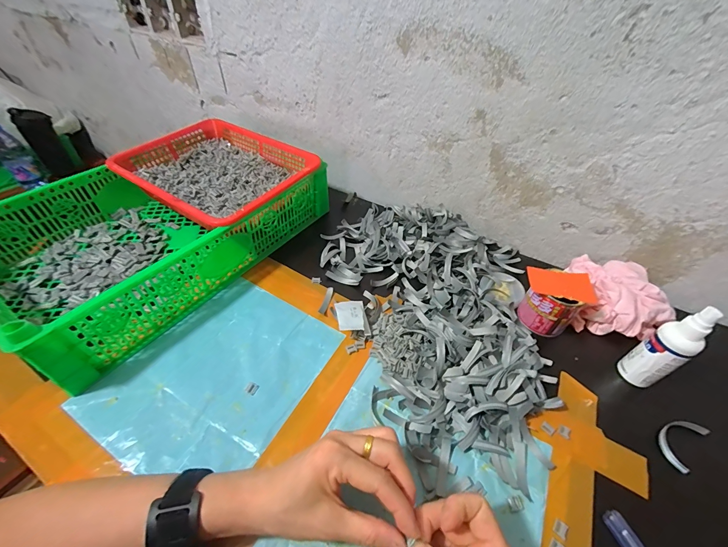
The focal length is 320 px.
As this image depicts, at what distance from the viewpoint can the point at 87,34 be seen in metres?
0.815

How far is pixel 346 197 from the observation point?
679 mm

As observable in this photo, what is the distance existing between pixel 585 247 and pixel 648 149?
157 millimetres

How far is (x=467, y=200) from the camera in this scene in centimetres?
57.0

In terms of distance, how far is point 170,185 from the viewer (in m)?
0.565

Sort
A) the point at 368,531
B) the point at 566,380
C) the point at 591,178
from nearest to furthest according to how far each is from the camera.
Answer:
the point at 368,531 < the point at 566,380 < the point at 591,178

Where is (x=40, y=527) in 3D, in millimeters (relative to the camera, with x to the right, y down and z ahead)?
(-237, 185, 233)

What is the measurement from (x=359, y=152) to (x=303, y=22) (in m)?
0.221

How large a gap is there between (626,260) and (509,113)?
292 millimetres

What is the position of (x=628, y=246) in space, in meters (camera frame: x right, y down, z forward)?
(0.401, -0.041, 0.484)

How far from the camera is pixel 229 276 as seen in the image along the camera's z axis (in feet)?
1.629

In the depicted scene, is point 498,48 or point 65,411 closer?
point 65,411

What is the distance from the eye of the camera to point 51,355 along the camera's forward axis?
31.8 cm

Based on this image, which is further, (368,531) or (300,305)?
(300,305)

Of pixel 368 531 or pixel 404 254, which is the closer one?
pixel 368 531

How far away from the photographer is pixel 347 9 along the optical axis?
0.483 metres

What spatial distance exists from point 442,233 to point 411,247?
0.057m

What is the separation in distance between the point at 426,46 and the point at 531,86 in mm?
158

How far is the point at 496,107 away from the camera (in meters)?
0.461

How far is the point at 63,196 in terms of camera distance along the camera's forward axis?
49.3cm

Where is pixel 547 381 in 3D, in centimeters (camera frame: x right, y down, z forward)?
(22.6, 13.3, 39.4)

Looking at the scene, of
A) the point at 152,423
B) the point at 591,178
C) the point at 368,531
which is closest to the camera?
the point at 368,531

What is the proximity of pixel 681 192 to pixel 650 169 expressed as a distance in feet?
0.157
